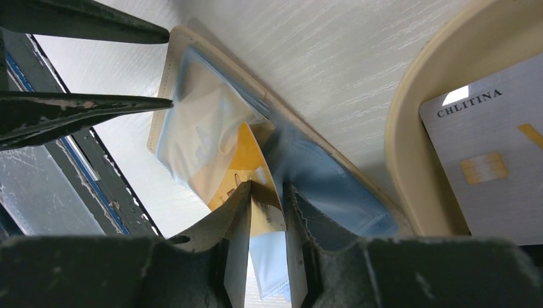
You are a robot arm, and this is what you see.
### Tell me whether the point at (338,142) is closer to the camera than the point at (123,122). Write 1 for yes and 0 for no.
1

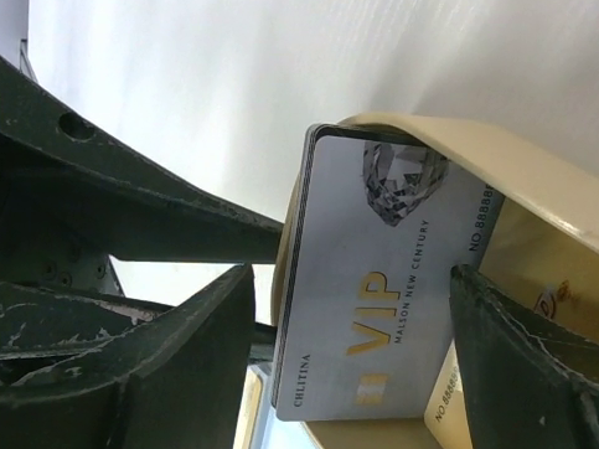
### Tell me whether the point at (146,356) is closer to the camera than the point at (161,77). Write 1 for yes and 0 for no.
1

